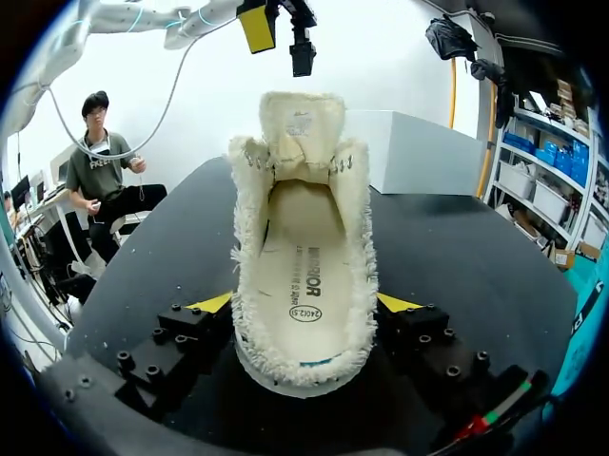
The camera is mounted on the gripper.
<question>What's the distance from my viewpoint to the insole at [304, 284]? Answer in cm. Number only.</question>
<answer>12.2</answer>
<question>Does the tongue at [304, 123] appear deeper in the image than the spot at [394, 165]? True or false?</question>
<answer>false</answer>
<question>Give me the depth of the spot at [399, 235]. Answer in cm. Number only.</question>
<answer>21.4</answer>
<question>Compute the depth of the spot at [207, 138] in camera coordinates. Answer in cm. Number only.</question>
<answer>123.7</answer>
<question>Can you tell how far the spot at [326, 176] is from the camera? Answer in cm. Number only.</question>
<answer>17.6</answer>
